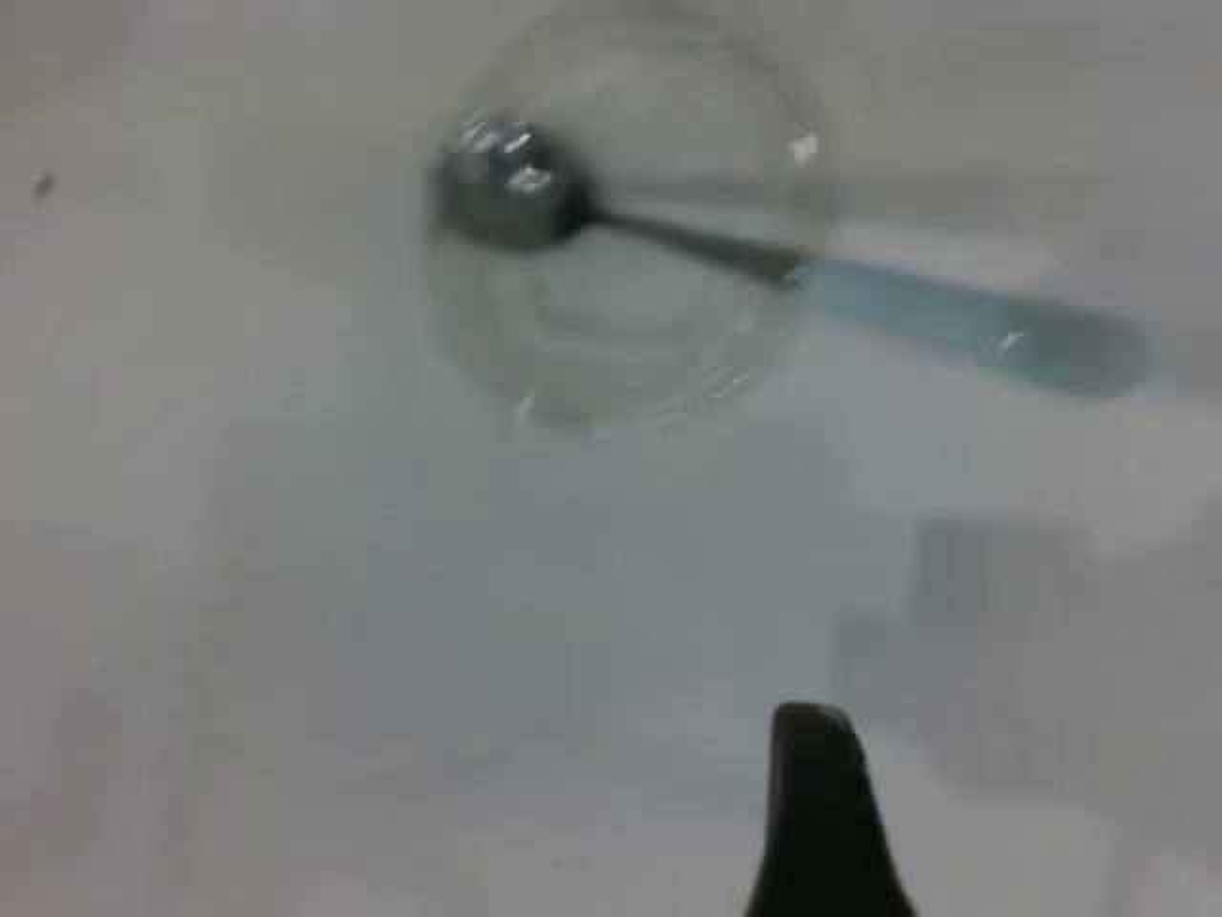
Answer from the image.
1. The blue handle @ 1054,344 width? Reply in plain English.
The real-world width of the blue handle @ 1054,344 is close to 1.3 cm.
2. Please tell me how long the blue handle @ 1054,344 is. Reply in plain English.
The real-world length of the blue handle @ 1054,344 comes to approximately 7.0 cm.
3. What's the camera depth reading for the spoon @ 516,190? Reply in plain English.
The camera sees the spoon @ 516,190 at a depth of 26.4 cm.
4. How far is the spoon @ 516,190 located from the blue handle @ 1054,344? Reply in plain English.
The straight-line distance between the spoon @ 516,190 and the blue handle @ 1054,344 is 12.0 cm.
